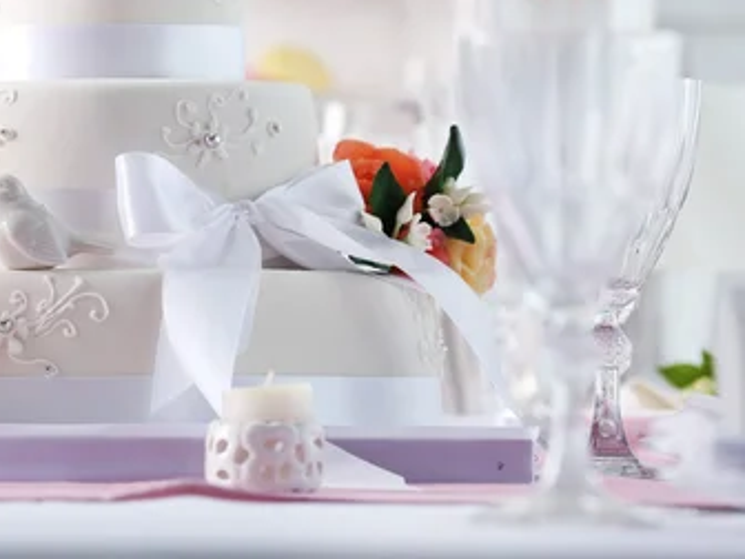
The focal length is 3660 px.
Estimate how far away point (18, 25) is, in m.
1.92
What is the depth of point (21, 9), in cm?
191.7
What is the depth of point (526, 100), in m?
1.38
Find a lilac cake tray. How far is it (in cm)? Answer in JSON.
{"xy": [58, 451], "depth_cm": 160.0}
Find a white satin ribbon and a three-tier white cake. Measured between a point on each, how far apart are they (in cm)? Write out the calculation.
White satin ribbon: pixel (238, 251), depth ~ 179.5 cm
Three-tier white cake: pixel (60, 129), depth ~ 186.0 cm
Gap in the image plane ~ 10.6 cm
Depth gap = 186.0 - 179.5 = 6.5 cm
Straight-line distance = sqrt(gap in the image plane**2 + depth gap**2) = sqrt(10.6**2 + 6.5**2) = 12.4 cm
